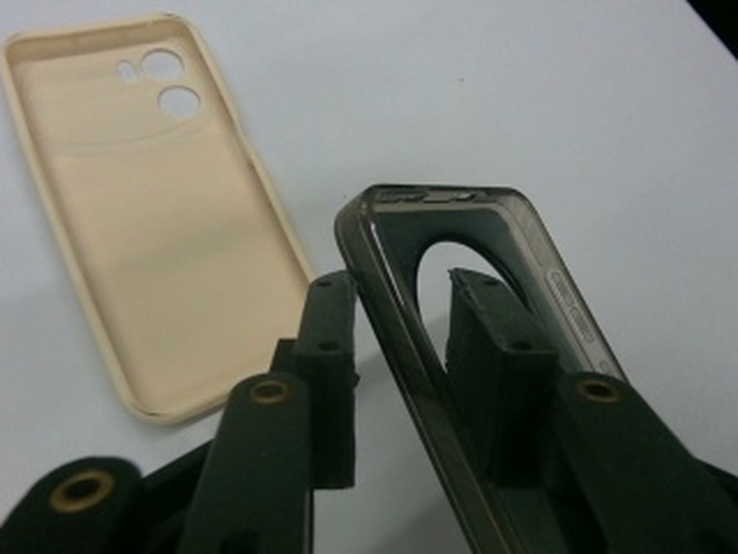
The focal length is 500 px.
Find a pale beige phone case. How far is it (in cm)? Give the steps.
Location: (190, 271)
Endpoints: (61, 243), (258, 165)
Span in the image = sqrt((258 - 61)^2 + (243 - 165)^2) = 212 px
Real span: about 8.2 cm
Distance from the camera = focal length * real span / span in the image = 500 * 8.2 / 212 = 19.3 cm
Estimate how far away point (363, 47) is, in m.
0.263
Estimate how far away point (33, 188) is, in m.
0.190
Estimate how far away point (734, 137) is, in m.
0.321
